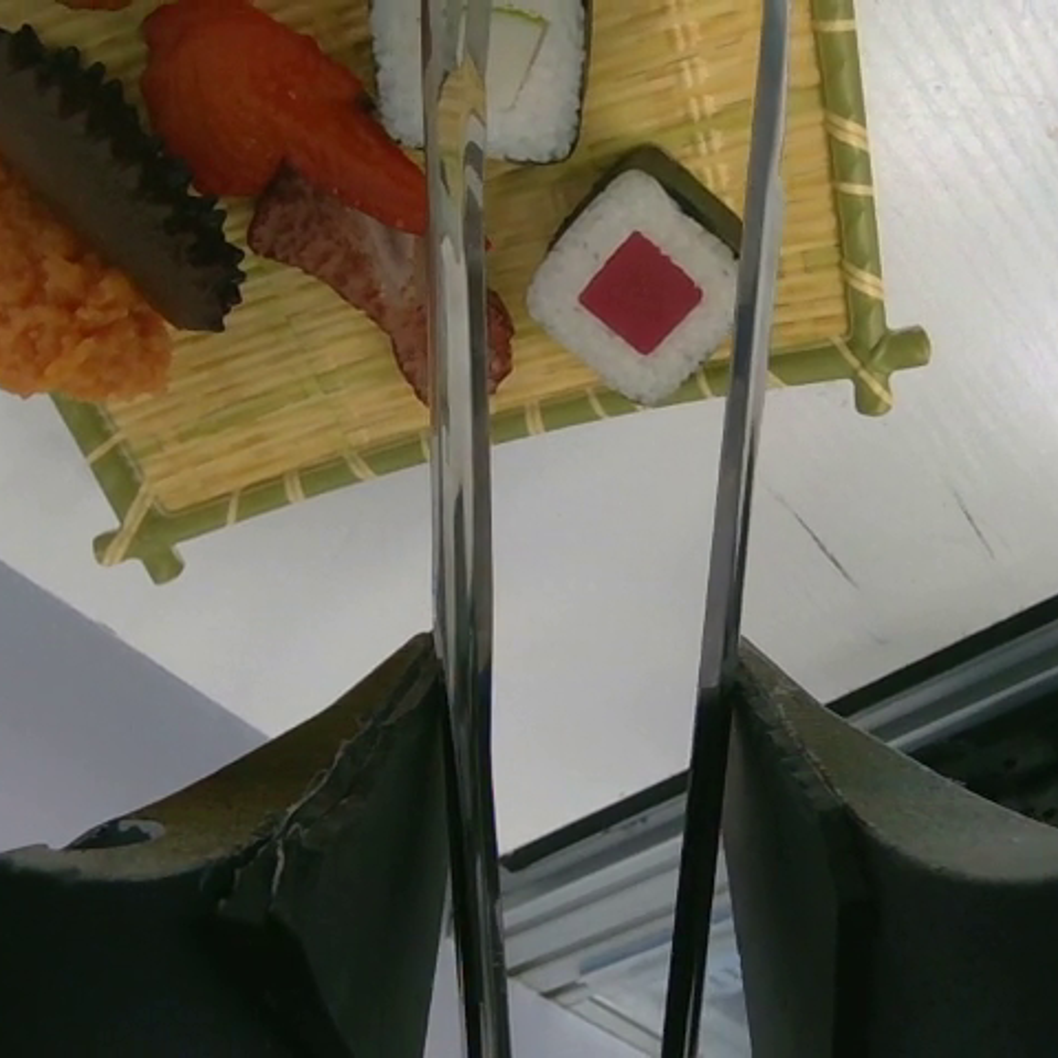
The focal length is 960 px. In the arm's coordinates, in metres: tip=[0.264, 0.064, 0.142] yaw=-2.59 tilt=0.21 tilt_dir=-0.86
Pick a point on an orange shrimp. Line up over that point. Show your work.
Orange shrimp: pixel (36, 287)
Spot straight below the gripper: (603, 379)
Gap right in the image ≈ -0.121 m
Gap up in the image ≈ 0.024 m
Image right, in the arm's axes = (cos(yaw), sin(yaw)) = (cos(-2.59), sin(-2.59)) = (-0.852, -0.524)
Image up, in the arm's axes = (-sin(yaw), cos(yaw)) = (0.524, -0.852)
Move = gap right × image right + gap up × image up = -0.121 × (-0.852, -0.524) + 0.024 × (0.524, -0.852) = (0.116, 0.043) m
Target = tip + move = (0.264, 0.064) + (0.116, 0.043) = (0.380, 0.107) m
Length of the move = √(0.116² + 0.043²) = 0.124 m
Lined up before the move (within 0.02 m)? 0.124 ≥ 0.02, so no
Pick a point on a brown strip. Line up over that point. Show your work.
Brown strip: pixel (366, 254)
Spot straight below the gripper: (603, 379)
Gap right in the image ≈ -0.055 m
Gap up in the image ≈ 0.022 m
Image right, in the arm's axes = (cos(yaw), sin(yaw)) = (cos(-2.59), sin(-2.59)) = (-0.852, -0.524)
Image up, in the arm's axes = (-sin(yaw), cos(yaw)) = (0.524, -0.852)
Move = gap right × image right + gap up × image up = -0.055 × (-0.852, -0.524) + 0.022 × (0.524, -0.852) = (0.058, 0.010) m
Target = tip + move = (0.264, 0.064) + (0.058, 0.010) = (0.322, 0.074) m
Length of the move = √(0.058² + 0.010²) = 0.059 m
Lined up before the move (within 0.02 m)? 0.059 ≥ 0.02, so no
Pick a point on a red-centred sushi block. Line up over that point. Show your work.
Red-centred sushi block: pixel (640, 287)
Spot straight below the gripper: (603, 379)
Gap right in the image ≈ 0.008 m
Gap up in the image ≈ 0.022 m
Image right, in the arm's axes = (cos(yaw), sin(yaw)) = (cos(-2.59), sin(-2.59)) = (-0.852, -0.524)
Image up, in the arm's axes = (-sin(yaw), cos(yaw)) = (0.524, -0.852)
Move = gap right × image right + gap up × image up = 0.008 × (-0.852, -0.524) + 0.022 × (0.524, -0.852) = (0.005, -0.023) m
Target = tip + move = (0.264, 0.064) + (0.005, -0.023) = (0.269, 0.041) m
Length of the move = √(0.005² + (-0.023)²) = 0.024 m
Lined up before the move (within 0.02 m)? 0.024 ≥ 0.02, so no
